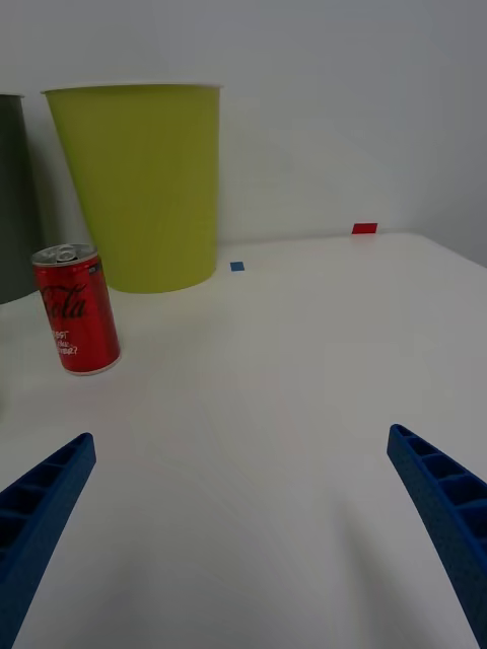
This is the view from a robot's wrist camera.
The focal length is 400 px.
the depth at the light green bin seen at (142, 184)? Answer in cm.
roughly 43.4 centimeters
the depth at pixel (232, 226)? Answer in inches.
roughly 26.1 inches
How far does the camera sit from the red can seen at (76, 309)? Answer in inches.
roughly 12.6 inches
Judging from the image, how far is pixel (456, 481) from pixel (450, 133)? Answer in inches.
roughly 27.1 inches
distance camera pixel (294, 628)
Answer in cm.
roughly 17.6 centimeters
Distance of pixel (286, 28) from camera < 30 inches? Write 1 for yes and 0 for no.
1
